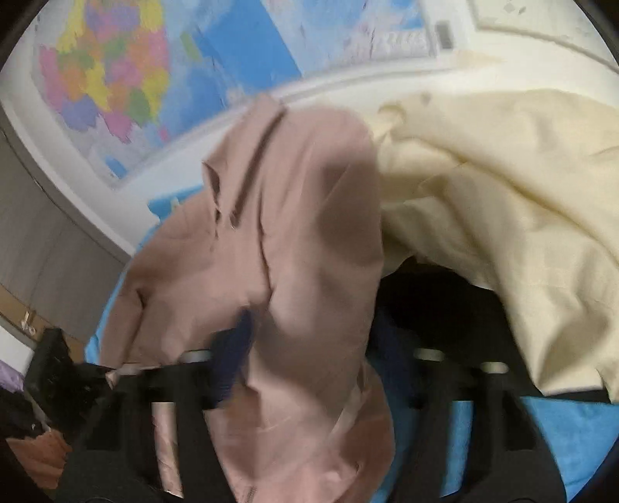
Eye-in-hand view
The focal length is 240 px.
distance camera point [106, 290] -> The camera is 101.8 cm from point [106, 290].
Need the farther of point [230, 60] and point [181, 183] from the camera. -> I think point [181, 183].
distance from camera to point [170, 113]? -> Close to 26.1 cm.
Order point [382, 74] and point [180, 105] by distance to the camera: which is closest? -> The closer one is point [382, 74].
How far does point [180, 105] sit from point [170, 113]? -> I'd say 3.1 cm.
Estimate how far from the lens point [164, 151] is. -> 34.0 cm or so.
